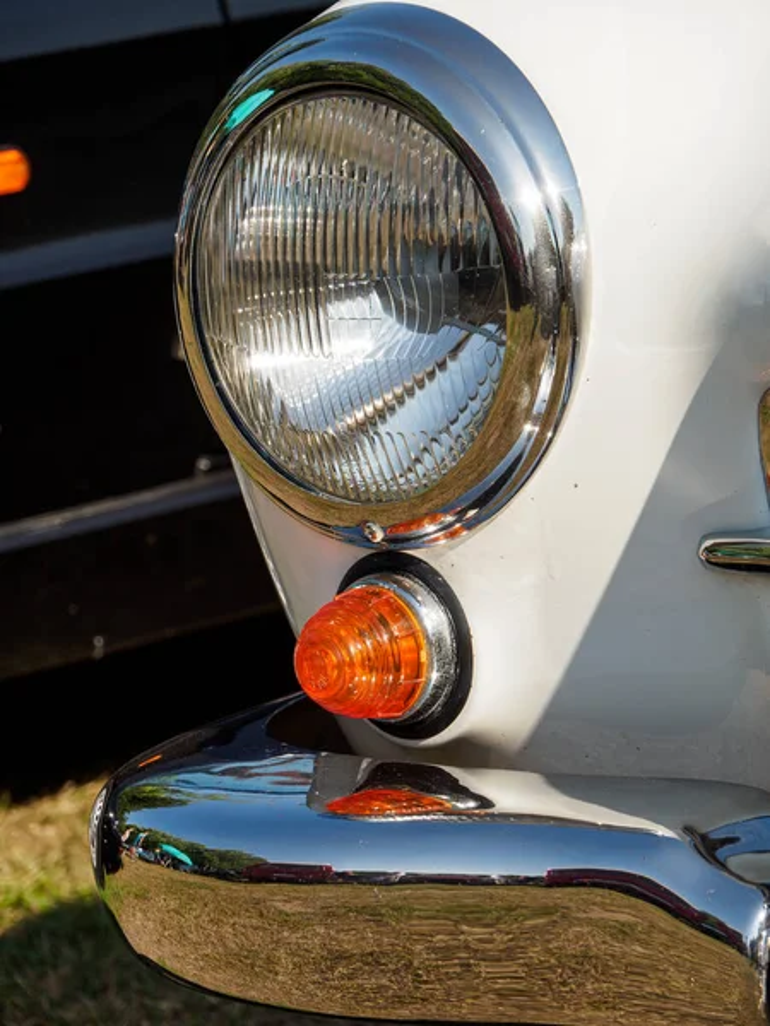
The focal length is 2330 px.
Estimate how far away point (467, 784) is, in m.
0.930
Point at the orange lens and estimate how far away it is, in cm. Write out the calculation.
Position in the image: (363, 655)
Edges: (332, 599), (397, 717)
Span in pixels = sqrt((397 - 332)^2 + (717 - 599)^2) = 135 px
True span: about 5.5 cm
Depth = focal length * true span / span in pixels = 2330 * 5.5 / 135 = 94.9 cm
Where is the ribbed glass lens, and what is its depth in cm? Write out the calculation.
Position in the image: (353, 298)
Edges: (319, 96), (387, 500)
Span in pixels = sqrt((387 - 319)^2 + (500 - 96)^2) = 410 px
True span: about 16.5 cm
Depth = focal length * true span / span in pixels = 2330 * 16.5 / 410 = 93.8 cm
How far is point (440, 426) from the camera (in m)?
0.919
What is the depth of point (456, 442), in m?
0.917
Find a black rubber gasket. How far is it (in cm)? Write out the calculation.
Position in the image: (462, 642)
Edges: (402, 553), (445, 729)
Span in pixels = sqrt((445 - 402)^2 + (729 - 553)^2) = 181 px
True span: about 7.6 cm
Depth = focal length * true span / span in pixels = 2330 * 7.6 / 181 = 97.8 cm
